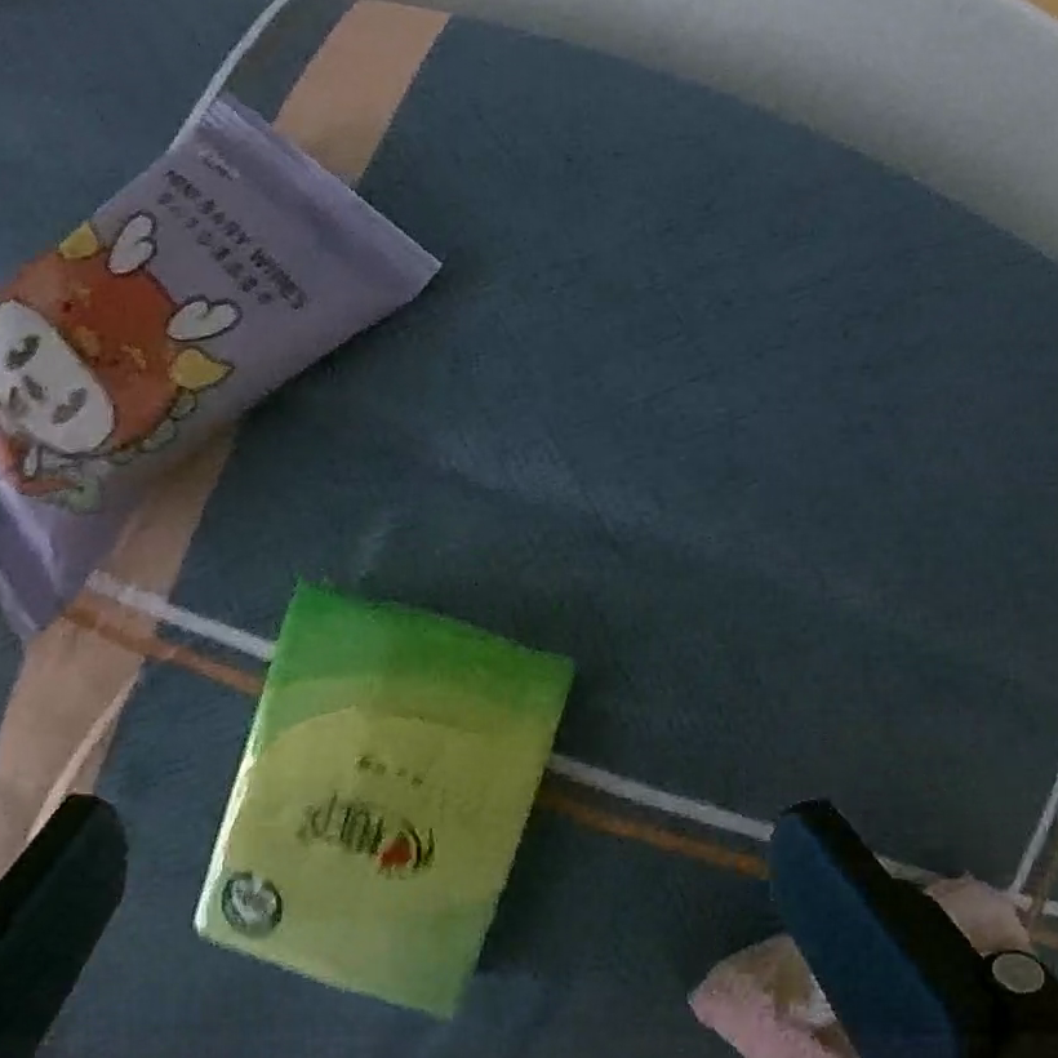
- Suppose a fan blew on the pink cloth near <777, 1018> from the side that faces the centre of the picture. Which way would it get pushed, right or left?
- right
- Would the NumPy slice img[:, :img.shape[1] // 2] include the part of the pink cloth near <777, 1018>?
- no
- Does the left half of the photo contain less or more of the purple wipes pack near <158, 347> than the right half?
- more
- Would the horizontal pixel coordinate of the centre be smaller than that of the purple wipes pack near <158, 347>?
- no
